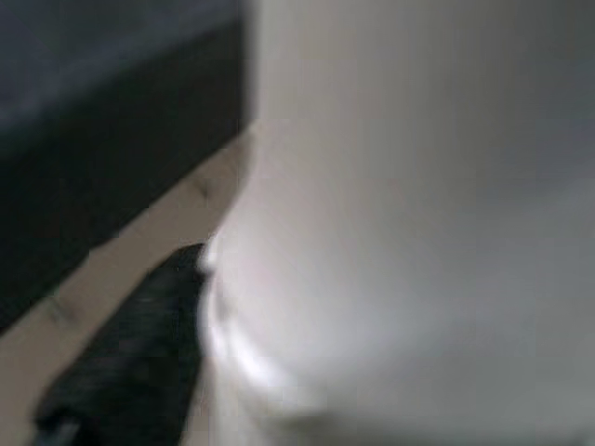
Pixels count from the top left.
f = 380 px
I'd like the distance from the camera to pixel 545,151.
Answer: ~8.4 centimeters
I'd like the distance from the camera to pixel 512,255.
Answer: ~6.8 centimeters
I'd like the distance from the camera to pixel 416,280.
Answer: ~6.6 centimeters
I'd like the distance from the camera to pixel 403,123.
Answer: ~9.2 centimeters
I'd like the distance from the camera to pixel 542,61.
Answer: ~9.9 centimeters
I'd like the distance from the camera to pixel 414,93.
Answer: ~9.7 centimeters
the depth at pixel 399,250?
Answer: ~7.1 centimeters
